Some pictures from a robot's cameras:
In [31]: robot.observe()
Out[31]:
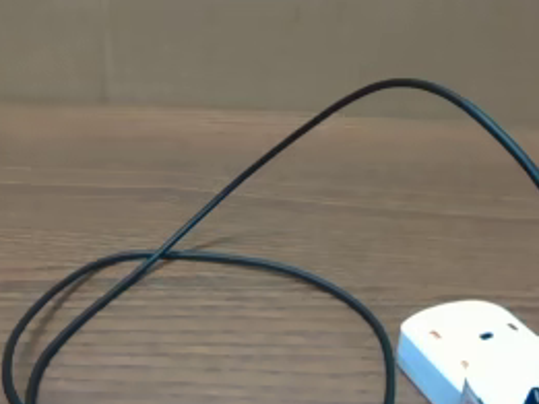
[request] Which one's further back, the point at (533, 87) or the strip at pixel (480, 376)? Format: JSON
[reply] {"answer": "point at (533, 87)"}
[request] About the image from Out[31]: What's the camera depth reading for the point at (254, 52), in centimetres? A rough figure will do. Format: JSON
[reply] {"answer_cm": 61}
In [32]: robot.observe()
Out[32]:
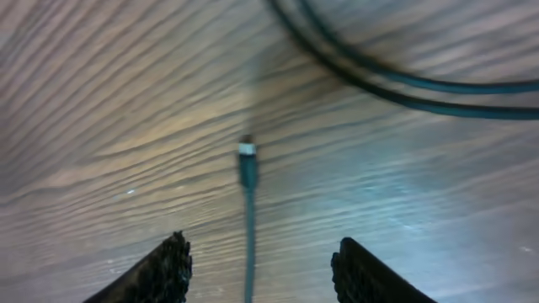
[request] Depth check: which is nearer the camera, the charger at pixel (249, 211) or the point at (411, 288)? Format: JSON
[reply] {"answer": "point at (411, 288)"}
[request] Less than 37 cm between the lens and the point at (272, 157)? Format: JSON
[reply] {"answer": true}
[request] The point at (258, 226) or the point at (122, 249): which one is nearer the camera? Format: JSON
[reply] {"answer": "point at (258, 226)"}
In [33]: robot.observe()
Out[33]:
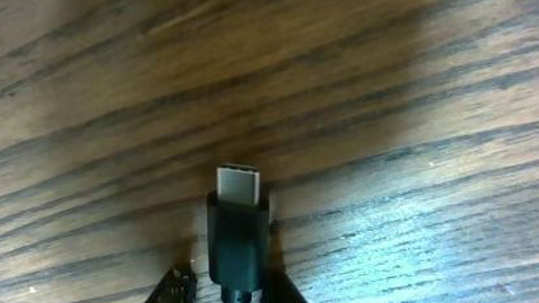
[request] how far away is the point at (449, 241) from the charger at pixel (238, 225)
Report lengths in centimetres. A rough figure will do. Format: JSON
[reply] {"answer_cm": 4}
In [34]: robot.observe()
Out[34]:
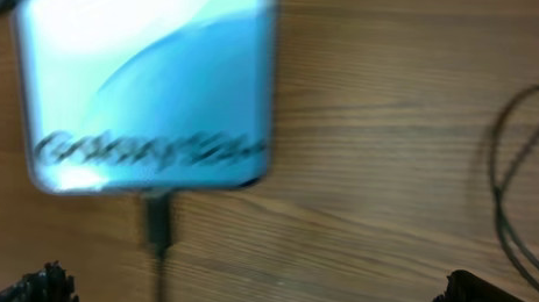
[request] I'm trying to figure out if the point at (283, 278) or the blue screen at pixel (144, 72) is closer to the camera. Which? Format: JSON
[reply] {"answer": "blue screen at pixel (144, 72)"}
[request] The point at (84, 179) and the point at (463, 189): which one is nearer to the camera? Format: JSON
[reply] {"answer": "point at (84, 179)"}
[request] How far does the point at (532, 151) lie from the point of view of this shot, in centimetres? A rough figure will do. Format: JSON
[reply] {"answer_cm": 35}
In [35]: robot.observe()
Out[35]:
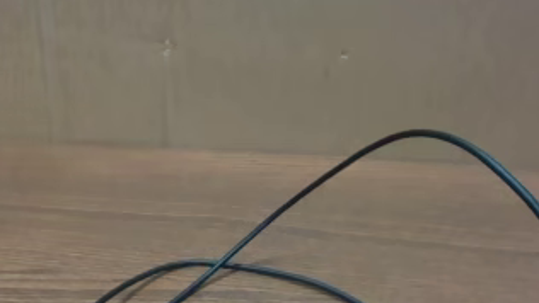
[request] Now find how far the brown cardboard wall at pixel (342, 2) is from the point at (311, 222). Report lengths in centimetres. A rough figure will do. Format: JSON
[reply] {"answer_cm": 23}
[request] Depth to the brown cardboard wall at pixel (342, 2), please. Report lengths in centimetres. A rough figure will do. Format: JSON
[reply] {"answer_cm": 58}
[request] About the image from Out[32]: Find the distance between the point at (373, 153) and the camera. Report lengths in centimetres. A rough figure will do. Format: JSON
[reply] {"answer_cm": 14}
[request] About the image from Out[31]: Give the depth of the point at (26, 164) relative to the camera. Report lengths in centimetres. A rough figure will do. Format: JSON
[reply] {"answer_cm": 53}
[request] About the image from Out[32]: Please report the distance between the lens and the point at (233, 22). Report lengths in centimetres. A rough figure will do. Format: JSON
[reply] {"answer_cm": 13}
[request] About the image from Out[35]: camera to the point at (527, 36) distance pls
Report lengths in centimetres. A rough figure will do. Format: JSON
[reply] {"answer_cm": 58}
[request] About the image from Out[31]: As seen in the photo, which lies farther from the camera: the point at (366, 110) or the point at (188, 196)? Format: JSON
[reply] {"answer": "point at (366, 110)"}
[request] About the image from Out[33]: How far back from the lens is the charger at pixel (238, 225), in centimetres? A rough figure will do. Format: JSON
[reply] {"answer_cm": 8}
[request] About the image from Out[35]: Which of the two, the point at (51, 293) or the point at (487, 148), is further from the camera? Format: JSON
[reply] {"answer": "point at (487, 148)"}
